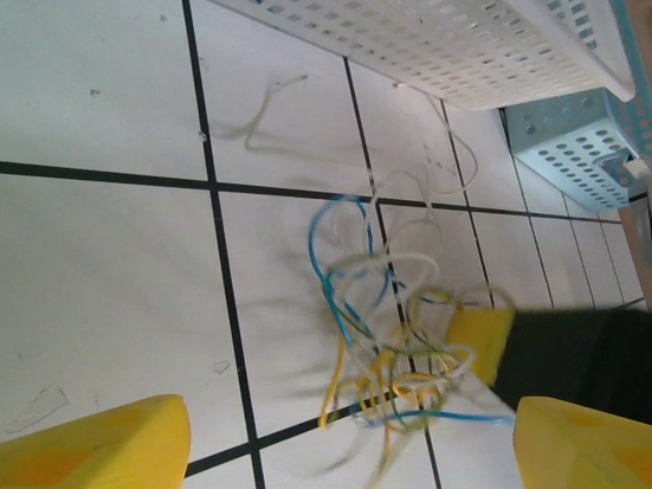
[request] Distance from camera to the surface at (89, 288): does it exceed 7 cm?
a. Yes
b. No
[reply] a
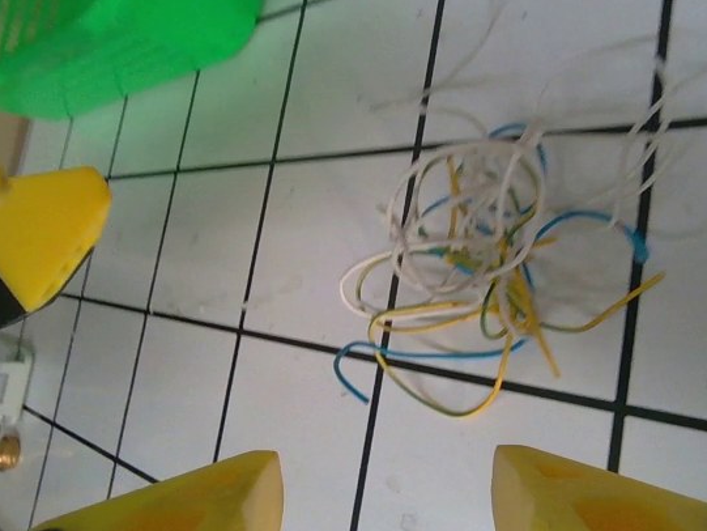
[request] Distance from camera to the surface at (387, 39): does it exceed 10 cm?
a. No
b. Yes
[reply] b
